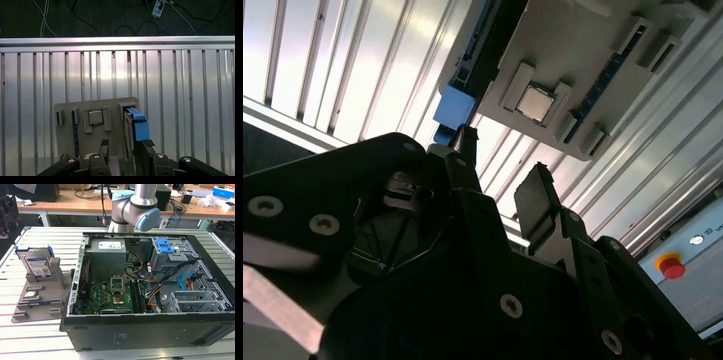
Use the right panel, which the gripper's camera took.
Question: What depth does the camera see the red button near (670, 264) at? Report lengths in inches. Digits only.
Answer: 15.8

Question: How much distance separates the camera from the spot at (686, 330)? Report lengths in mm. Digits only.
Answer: 86

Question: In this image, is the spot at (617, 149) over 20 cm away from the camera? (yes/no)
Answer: Yes.

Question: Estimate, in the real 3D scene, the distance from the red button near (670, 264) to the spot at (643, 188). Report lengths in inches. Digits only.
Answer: 4.3

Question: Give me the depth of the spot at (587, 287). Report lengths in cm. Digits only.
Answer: 8.1

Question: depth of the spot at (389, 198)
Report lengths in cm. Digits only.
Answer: 10.2

